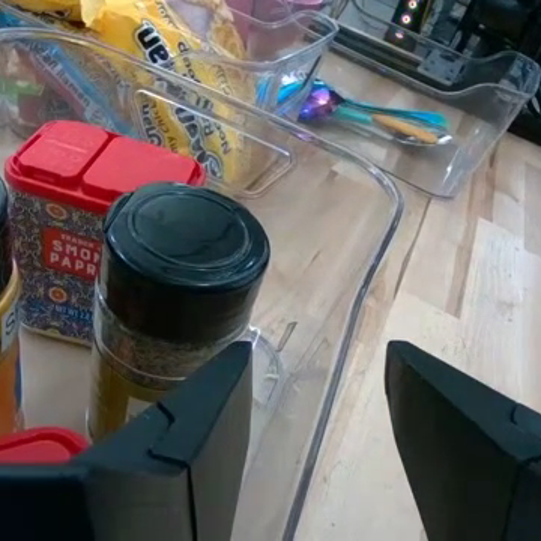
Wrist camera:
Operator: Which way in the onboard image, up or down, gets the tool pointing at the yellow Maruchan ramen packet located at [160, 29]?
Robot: Up
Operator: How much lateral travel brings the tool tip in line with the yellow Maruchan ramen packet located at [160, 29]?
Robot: 77 millimeters left
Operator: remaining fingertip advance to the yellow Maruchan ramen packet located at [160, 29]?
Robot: 203 millimeters
